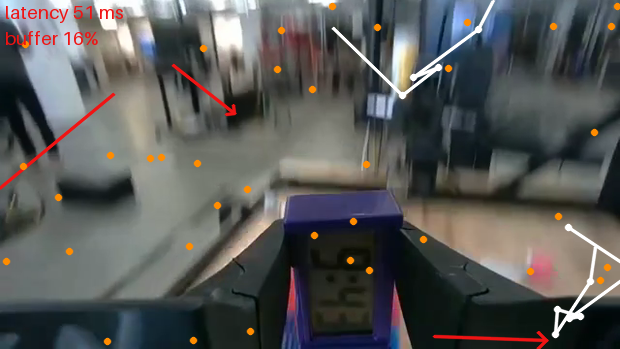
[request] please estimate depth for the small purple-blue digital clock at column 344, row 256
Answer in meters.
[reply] 0.09 meters.
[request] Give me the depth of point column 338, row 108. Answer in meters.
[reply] 4.21 meters.
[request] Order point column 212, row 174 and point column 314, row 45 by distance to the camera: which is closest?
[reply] Point column 212, row 174.
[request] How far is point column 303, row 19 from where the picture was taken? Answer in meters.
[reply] 3.78 meters.
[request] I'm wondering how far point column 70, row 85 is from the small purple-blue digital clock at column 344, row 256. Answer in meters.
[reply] 4.68 meters.
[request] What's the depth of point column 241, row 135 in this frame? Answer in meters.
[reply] 3.96 meters.
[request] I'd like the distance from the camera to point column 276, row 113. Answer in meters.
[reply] 4.19 meters.
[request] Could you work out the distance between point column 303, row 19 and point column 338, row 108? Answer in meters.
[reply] 1.16 meters.
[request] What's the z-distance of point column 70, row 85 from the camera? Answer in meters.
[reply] 3.64 meters.
